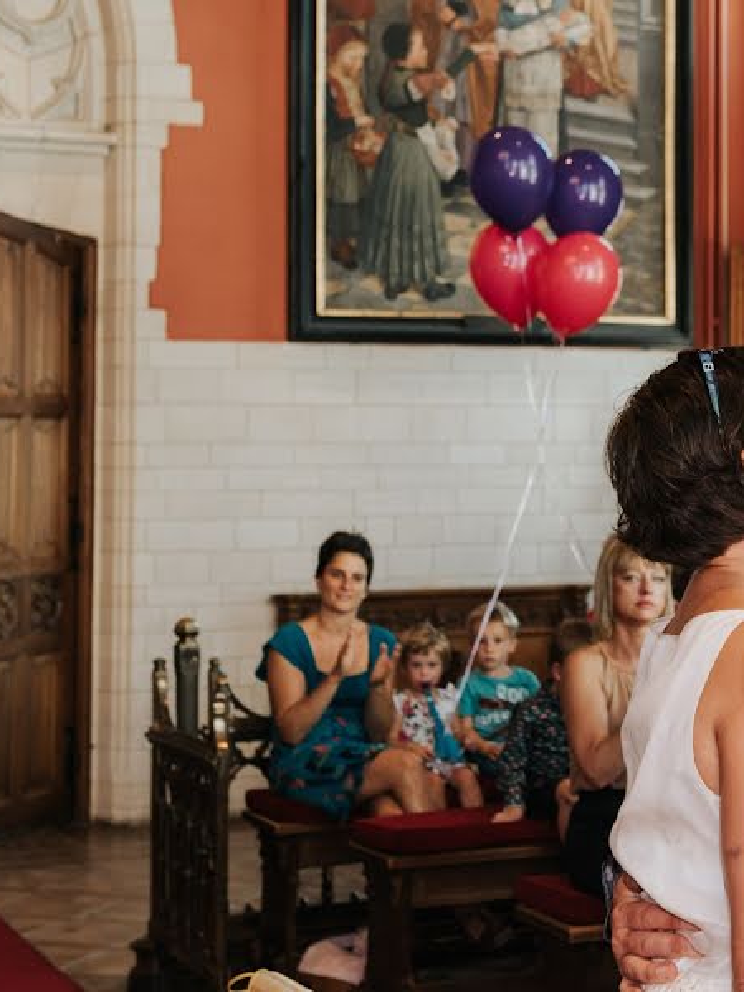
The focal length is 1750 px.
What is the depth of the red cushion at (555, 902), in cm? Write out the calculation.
Edge pixels: (520, 881), (605, 917)
Actual size ≈ 24.8 cm
Size in the image = √((605 - 520)² + (917 - 881)²) = 92 px
Distance = focal length · actual size / size in the image = 1750 · 24.8 / 92 = 471.7 cm
